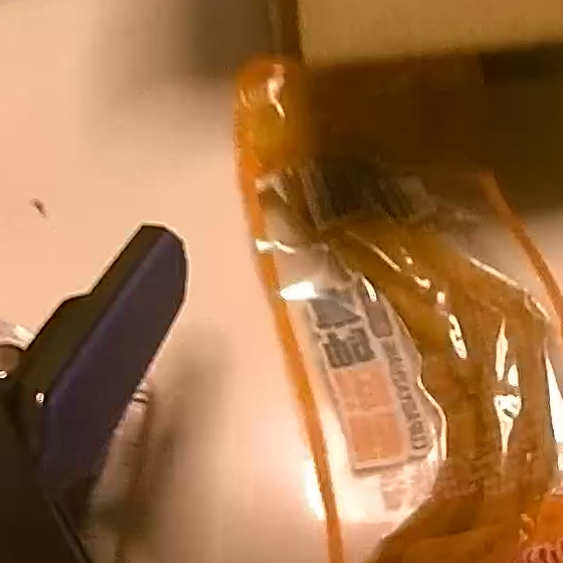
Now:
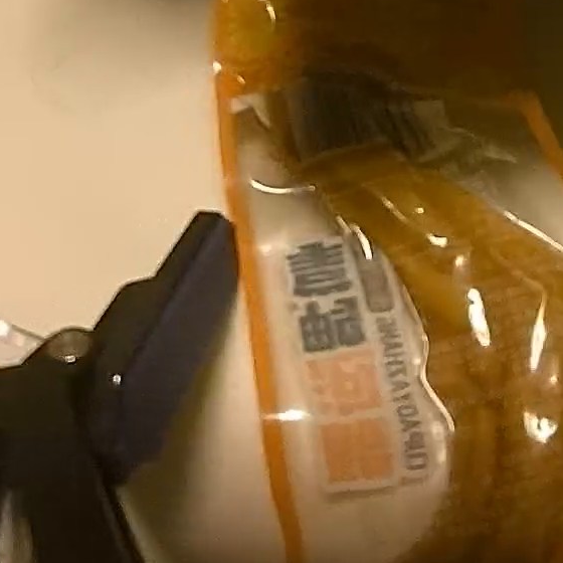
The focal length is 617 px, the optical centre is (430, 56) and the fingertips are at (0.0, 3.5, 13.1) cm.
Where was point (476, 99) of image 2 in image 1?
[446, 173]
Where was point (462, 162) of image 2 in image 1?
[438, 222]
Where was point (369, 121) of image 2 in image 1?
[366, 193]
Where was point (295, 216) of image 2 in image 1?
[313, 269]
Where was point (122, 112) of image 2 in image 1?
[168, 183]
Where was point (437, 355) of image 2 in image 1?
[428, 365]
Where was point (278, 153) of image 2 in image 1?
[296, 221]
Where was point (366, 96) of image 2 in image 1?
[362, 173]
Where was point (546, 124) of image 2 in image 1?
[498, 191]
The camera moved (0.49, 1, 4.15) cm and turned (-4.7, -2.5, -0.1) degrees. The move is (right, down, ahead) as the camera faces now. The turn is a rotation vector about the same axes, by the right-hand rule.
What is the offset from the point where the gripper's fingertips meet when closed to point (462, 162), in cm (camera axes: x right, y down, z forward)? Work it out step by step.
In image 1: (438, 222)
Lens distortion: small
Corrected for the turn = (438, 222) rotated by (4.7, 2.5, 0.1) degrees = (464, 169)
Disparity in y = 169 − 162 = 7 px, too small to triangulate
Depth ≈ 12.5 cm
Right of the camera = (x − centre x) × depth ÷ focal length = (462 − 430) × 12.5 ÷ 617 = 0.6 cm
Down from the camera = (y − centre y) × depth ÷ focal length = (162 − 56) × 12.5 ÷ 617 = 2.1 cm
Offset = (right, down, depth) − fingertips = (0.6, 2.1, 12.5) − (0.0, 3.5, 13.1) = (0.6, -1.4, -0.6) cm
Would the fingertips close on that exact spot? maybe
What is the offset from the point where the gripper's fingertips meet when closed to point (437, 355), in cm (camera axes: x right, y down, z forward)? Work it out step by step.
In image 1: (428, 365)
Lens distortion: too large to triangulate
Depth ≈ 10.2 cm
Right of the camera ≈ 0.1 cm
Down from the camera ≈ 5.4 cm
Offset = (right, down, depth) − fingertips = (0.1, 5.4, 10.2) − (0.0, 3.5, 13.1) = (0.1, 1.9, -2.9) cm
Would the fingertips close on that exact spot? maybe
